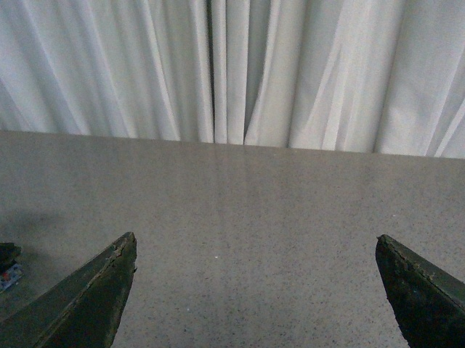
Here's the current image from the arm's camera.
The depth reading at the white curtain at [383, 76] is 55.2 cm.
